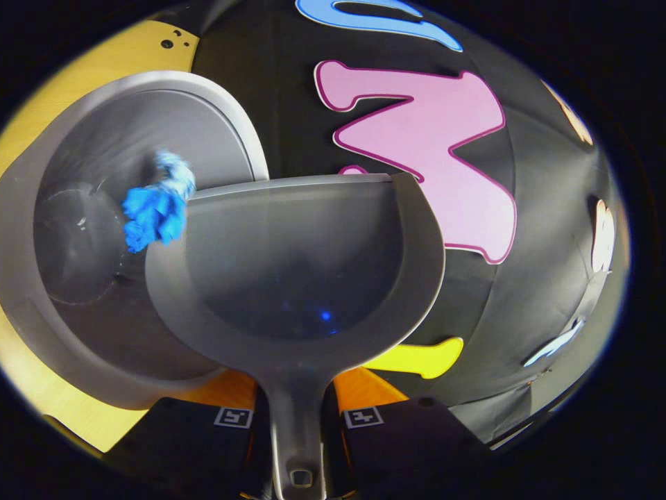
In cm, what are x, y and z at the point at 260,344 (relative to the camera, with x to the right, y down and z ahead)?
(-4.4, 6.9, 12.5)

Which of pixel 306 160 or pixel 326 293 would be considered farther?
pixel 306 160

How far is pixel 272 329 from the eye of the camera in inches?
5.32

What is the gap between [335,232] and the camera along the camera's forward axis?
16.0 centimetres

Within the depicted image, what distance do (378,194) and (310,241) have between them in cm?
6.8

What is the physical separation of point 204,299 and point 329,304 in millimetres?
91

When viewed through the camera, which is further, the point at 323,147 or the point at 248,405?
the point at 323,147

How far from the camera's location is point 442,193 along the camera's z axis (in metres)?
0.282

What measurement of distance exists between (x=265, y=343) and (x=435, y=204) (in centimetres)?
29.0

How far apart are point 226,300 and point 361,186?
140mm

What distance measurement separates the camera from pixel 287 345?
129mm

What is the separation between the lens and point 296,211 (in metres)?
0.160

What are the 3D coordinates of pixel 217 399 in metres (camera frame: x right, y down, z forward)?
(-0.049, 0.080, 0.070)

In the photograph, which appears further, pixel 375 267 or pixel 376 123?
pixel 376 123

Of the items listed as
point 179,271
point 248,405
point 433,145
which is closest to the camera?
point 248,405

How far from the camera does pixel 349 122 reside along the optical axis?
0.277 metres

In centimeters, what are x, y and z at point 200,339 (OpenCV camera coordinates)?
(-7.6, 6.0, 10.4)

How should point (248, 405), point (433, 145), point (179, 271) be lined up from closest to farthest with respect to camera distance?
point (248, 405) < point (179, 271) < point (433, 145)

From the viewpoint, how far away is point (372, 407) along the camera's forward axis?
0.071 meters

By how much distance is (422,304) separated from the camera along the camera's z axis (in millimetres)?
118

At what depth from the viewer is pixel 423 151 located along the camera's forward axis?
266 mm

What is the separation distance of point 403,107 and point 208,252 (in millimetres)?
319

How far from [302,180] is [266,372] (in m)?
0.154
